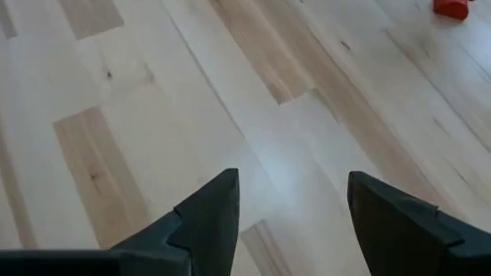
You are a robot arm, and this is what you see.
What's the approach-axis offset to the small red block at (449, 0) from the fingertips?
Looks like 30.0 cm.
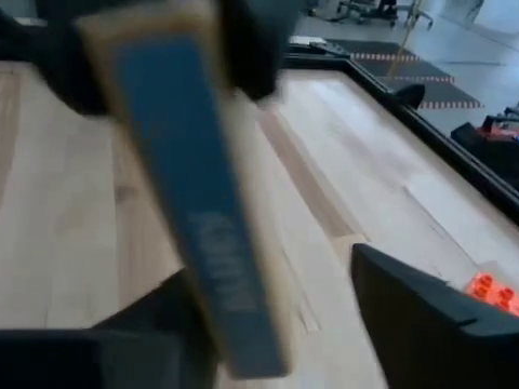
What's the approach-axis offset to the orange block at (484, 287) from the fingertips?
Looks like 13.6 cm.
